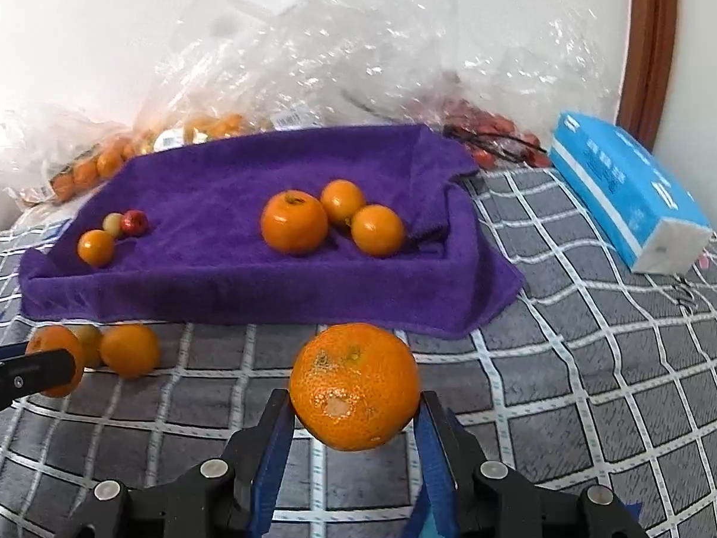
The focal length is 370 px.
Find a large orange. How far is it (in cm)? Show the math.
Pixel: (354, 376)
Endpoints: (289, 387), (419, 387)
Size in the image = 419 - 289 = 130 px
Physical size ≈ 3.9 cm
Distance = focal length * physical size / size in the image = 370 * 3.9 / 130 = 11.1 cm
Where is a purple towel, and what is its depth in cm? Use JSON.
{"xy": [180, 186], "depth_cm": 32.8}
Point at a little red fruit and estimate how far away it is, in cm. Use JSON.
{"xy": [134, 224], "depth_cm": 26.8}
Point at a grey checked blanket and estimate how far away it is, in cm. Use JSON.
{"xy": [658, 390], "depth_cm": 14.8}
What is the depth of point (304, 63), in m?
0.312
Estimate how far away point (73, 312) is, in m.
0.215
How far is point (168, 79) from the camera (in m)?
0.342
